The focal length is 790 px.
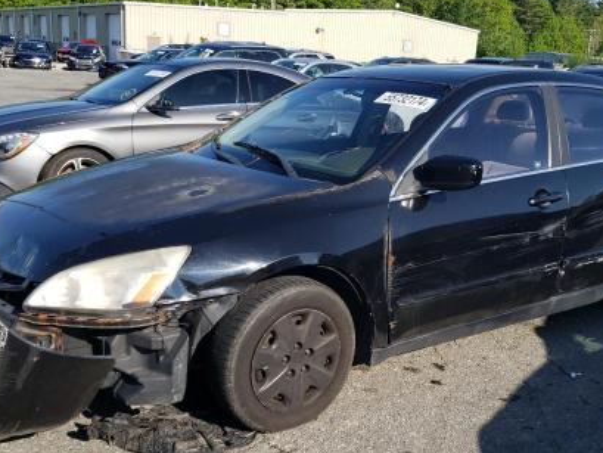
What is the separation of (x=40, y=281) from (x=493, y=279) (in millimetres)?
2346

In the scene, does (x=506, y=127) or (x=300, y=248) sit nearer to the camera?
(x=300, y=248)

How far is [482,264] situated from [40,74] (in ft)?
125

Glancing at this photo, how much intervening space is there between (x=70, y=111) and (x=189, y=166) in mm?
4032

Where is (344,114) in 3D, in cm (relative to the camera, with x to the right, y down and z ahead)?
(25, -64, 453)

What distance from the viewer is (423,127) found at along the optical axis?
13.6ft

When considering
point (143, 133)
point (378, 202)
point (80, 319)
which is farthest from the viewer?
point (143, 133)

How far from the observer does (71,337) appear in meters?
3.27

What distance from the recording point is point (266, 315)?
3.44 metres

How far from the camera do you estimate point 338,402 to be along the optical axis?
13.3 feet

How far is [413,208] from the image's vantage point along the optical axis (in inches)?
155

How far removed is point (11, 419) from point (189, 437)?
0.75 metres

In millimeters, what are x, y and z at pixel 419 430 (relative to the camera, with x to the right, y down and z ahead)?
(575, 993, 3783)

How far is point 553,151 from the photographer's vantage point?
465 centimetres

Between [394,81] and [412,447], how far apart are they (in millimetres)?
2117

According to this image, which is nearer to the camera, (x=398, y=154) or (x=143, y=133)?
(x=398, y=154)

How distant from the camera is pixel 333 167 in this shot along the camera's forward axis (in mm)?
4075

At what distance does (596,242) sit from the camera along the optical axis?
15.9 feet

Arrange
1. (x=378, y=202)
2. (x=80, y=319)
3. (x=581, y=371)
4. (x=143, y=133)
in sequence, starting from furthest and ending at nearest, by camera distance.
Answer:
(x=143, y=133) → (x=581, y=371) → (x=378, y=202) → (x=80, y=319)

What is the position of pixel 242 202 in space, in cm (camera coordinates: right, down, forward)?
(-27, -11, 369)

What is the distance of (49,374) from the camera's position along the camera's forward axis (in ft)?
10.0

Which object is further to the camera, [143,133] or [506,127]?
[143,133]

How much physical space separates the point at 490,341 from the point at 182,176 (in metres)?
2.26
